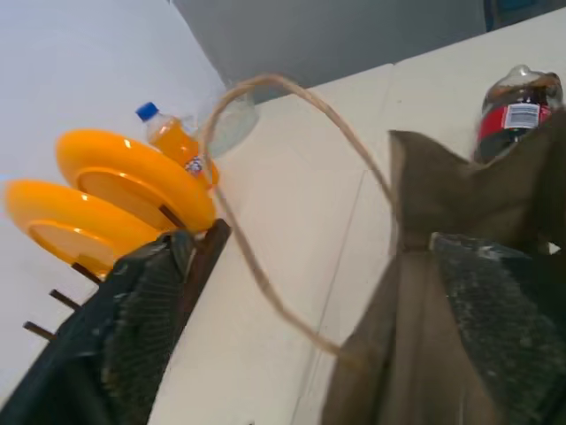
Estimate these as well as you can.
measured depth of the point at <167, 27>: 0.668 metres
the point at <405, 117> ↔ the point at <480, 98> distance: 0.084 metres
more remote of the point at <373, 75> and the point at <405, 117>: the point at <373, 75>
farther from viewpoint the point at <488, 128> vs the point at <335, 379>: the point at <488, 128>
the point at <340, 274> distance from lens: 0.319 metres
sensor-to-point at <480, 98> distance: 0.391 metres
